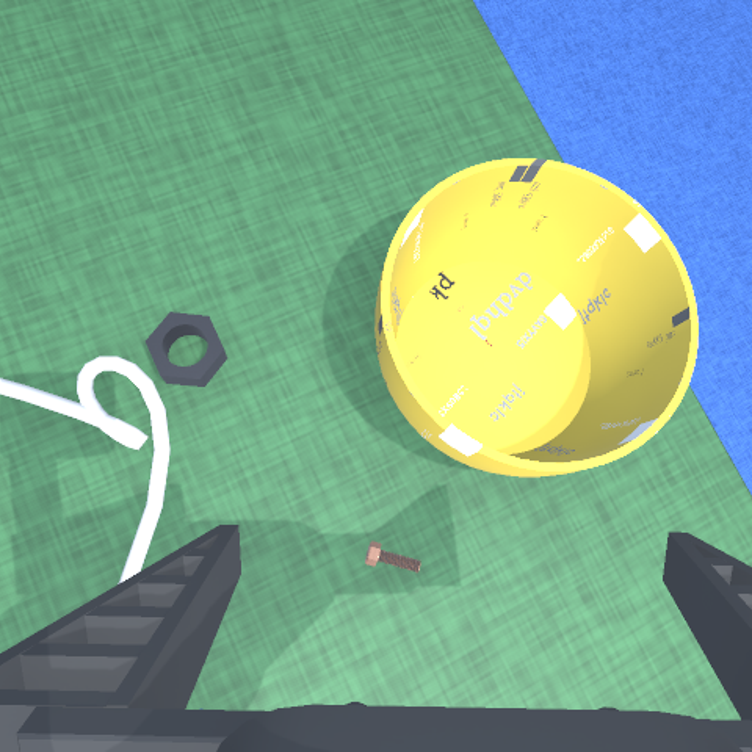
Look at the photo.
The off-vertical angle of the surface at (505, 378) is 90 deg.
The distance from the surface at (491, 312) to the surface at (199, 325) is 0.12 m.
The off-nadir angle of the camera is 16 deg.
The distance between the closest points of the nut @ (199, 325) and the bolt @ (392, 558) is 0.09 m.
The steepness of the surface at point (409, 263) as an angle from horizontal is 78 deg.
